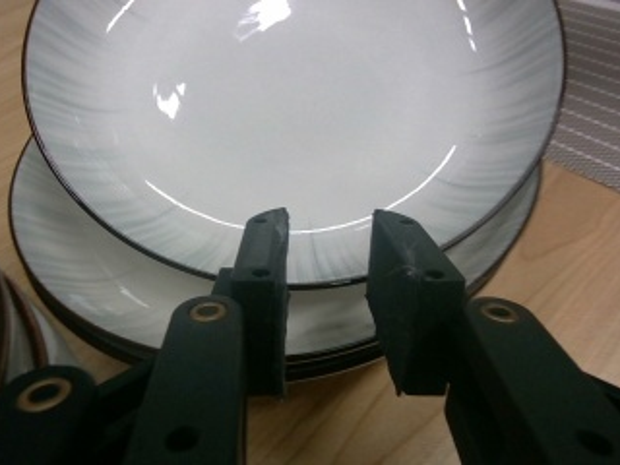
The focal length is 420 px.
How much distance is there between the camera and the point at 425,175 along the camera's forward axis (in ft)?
0.525

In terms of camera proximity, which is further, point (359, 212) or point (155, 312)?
point (359, 212)

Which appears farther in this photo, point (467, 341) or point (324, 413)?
point (324, 413)

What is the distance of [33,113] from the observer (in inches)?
5.77

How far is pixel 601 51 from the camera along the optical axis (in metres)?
0.237

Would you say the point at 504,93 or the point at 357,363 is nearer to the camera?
the point at 357,363

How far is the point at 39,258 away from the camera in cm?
11.8

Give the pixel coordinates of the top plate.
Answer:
(287, 117)

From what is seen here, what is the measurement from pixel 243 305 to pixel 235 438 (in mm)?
29

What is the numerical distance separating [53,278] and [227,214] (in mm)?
65

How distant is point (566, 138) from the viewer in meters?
0.194

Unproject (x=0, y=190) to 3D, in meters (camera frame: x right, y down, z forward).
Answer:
(-0.149, -0.020, 0.194)

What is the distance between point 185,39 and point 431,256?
15.4 cm

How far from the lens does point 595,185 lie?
6.93 inches

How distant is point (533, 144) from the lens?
0.447 feet

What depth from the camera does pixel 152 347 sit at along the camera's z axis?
0.094m

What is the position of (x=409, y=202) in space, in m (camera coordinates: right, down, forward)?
(0.036, -0.011, 0.156)

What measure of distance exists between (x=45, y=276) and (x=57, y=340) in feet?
0.122
